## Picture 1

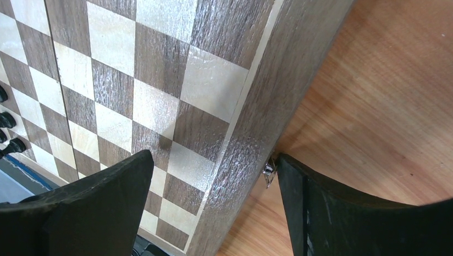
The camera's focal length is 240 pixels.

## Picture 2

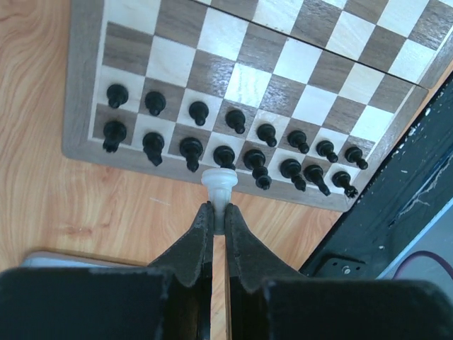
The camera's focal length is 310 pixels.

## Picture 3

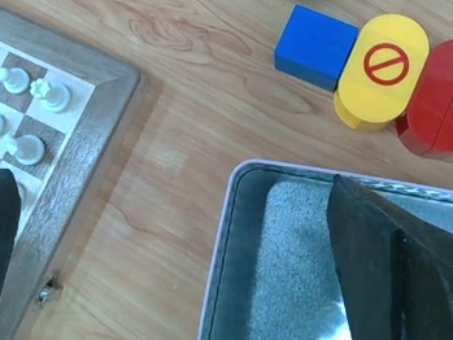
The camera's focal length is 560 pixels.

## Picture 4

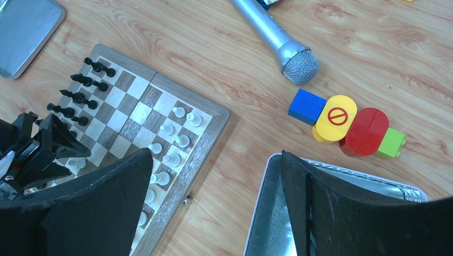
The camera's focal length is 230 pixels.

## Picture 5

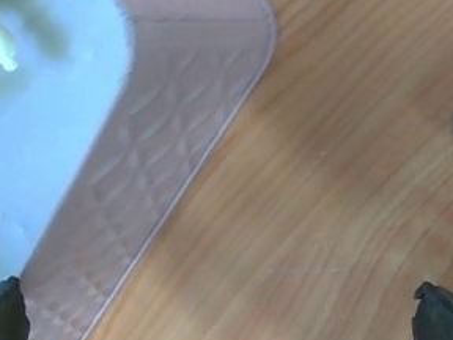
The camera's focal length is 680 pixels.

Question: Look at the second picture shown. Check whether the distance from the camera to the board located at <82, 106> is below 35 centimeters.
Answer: yes

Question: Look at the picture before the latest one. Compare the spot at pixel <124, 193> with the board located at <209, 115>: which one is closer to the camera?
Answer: the spot at pixel <124, 193>

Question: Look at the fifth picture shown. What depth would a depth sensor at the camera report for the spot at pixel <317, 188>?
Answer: 16.3 centimeters

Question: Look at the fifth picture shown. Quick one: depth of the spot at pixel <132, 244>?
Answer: 18.4 centimeters

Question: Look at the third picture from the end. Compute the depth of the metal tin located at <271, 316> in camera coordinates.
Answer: 32.7 centimeters

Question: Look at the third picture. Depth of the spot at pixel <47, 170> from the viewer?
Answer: 32.6 centimeters

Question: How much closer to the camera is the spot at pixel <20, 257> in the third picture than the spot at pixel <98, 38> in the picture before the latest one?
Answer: 12.2 centimeters

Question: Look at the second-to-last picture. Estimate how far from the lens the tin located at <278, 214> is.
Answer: 30.9 centimeters

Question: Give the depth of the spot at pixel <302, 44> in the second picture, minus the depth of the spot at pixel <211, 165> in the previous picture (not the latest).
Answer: -11.5 centimeters

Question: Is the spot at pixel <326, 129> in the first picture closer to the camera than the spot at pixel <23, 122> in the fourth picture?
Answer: yes

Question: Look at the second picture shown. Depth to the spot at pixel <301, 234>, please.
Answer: 38.0 centimeters

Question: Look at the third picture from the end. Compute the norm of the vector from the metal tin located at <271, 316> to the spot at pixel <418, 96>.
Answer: 14.6 centimeters

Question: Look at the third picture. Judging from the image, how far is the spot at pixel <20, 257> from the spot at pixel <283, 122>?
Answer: 17.5 centimeters

